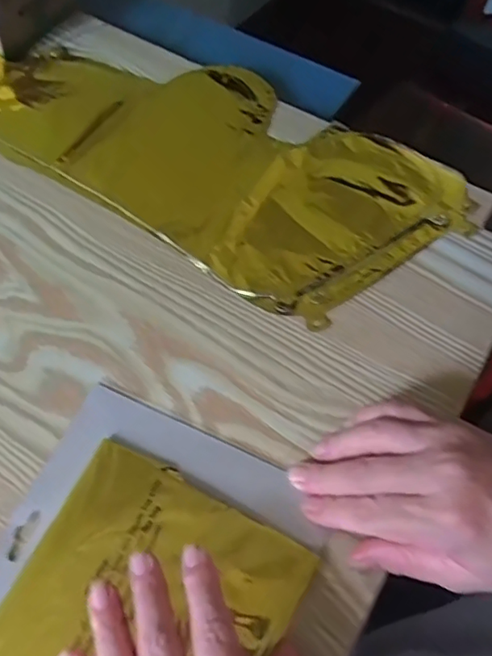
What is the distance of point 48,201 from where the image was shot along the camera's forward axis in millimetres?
446

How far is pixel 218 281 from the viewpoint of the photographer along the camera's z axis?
0.42 m

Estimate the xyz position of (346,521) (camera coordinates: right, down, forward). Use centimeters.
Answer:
(5.2, 10.1, 32.1)

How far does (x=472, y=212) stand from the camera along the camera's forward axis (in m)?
0.48

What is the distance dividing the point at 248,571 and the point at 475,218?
0.33m

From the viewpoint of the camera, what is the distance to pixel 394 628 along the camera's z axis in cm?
45.7

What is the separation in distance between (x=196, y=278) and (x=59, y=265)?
103mm

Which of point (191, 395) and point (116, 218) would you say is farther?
point (116, 218)

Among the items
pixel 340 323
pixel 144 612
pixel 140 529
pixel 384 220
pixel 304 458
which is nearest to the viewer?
pixel 144 612

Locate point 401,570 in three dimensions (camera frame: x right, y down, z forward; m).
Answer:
(0.080, 0.125, 0.321)

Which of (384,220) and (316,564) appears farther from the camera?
(384,220)

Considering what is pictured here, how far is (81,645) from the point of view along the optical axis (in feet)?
0.96

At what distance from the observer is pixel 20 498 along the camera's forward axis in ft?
1.09

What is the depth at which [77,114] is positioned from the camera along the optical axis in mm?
498

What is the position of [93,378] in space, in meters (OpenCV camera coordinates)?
(-0.101, 0.032, 0.374)

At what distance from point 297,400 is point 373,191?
197mm

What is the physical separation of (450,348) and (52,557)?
28.5 cm

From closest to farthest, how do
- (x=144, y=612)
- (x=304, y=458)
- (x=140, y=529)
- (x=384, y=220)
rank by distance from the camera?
(x=144, y=612) < (x=140, y=529) < (x=304, y=458) < (x=384, y=220)

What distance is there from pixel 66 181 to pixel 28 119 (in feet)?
0.28

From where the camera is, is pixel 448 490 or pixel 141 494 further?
pixel 141 494

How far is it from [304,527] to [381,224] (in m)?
0.24

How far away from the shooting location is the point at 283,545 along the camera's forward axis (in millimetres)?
331

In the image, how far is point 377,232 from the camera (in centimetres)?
45.5
